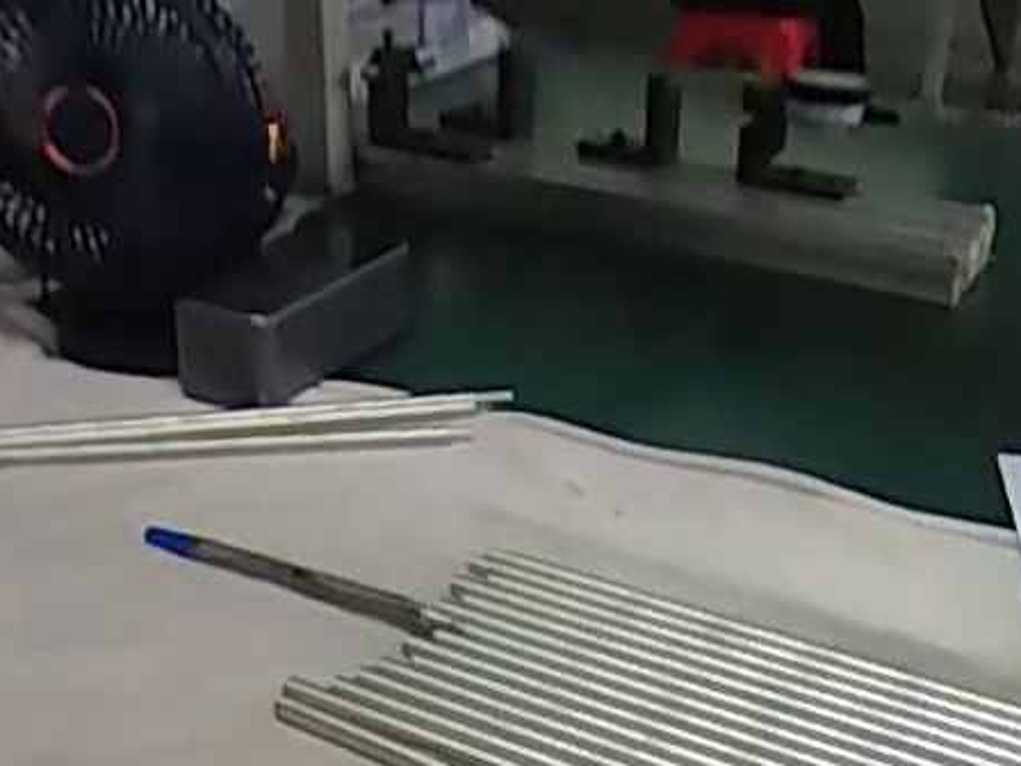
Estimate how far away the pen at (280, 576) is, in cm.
53.5
